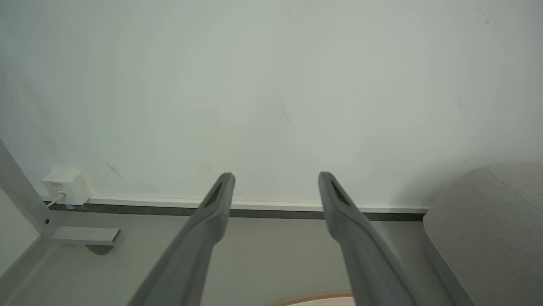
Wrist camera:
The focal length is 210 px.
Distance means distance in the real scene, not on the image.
(1) Point 140,271 to point 410,236, how far?
Solution: 32.0 inches
(2) Report the point-to-point distance between point 104,171 and point 484,69.
Solution: 39.8 inches
(3) In this picture, how far from the camera is point 365,71?
Solution: 17.8 inches
(4) Which of point 463,239 and point 140,271 is the camera farther from?
Solution: point 140,271
(5) Point 410,236 — depth?
Solution: 26.3 inches
(6) Can you tell how much farther the camera is from point 104,171 than from point 484,69?
Solution: 5.0 inches
(7) Range to point 459,120?
Solution: 20.5 inches
